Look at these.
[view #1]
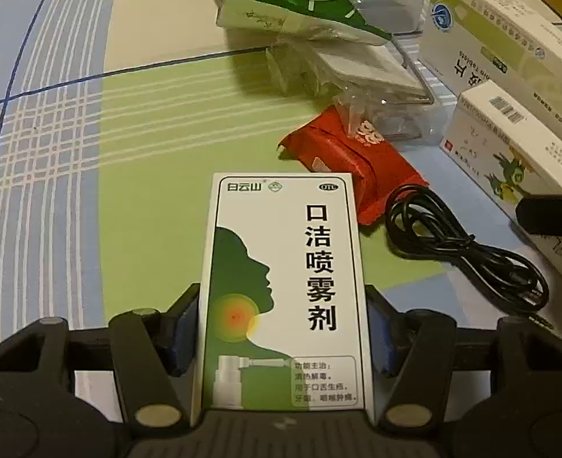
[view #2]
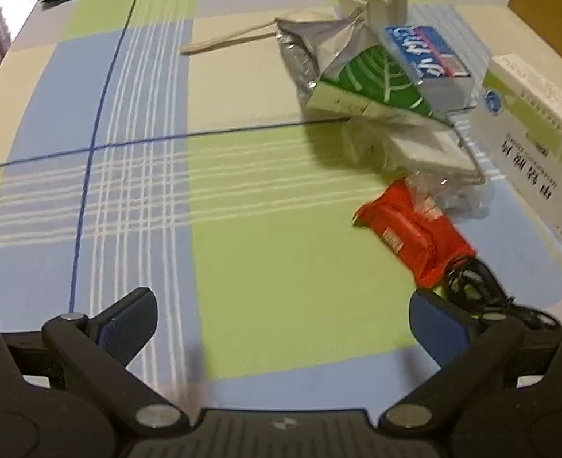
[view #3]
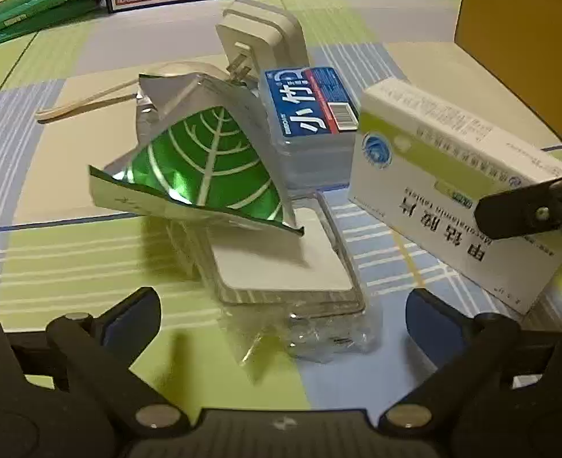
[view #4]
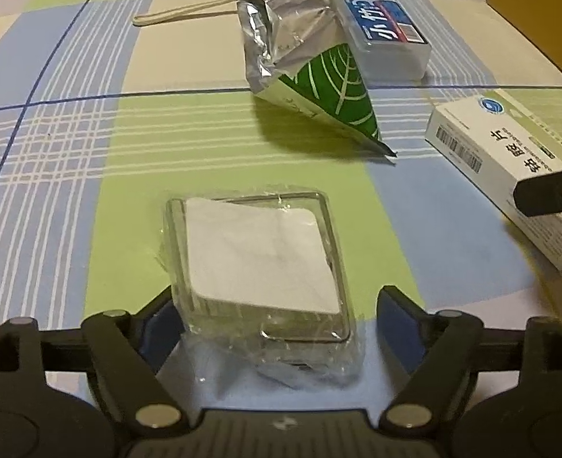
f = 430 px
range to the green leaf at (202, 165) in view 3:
165 mm
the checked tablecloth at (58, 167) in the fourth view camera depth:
221 mm
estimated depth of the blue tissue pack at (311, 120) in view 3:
231 mm
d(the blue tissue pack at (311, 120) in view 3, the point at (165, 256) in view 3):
107 mm
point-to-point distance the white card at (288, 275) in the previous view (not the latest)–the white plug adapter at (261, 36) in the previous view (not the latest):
174 mm
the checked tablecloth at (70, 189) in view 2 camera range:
264 mm
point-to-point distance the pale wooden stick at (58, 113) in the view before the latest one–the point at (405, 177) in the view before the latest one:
248 mm
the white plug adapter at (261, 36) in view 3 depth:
261 mm
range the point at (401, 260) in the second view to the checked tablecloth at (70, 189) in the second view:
215 mm
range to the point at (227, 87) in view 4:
272 mm
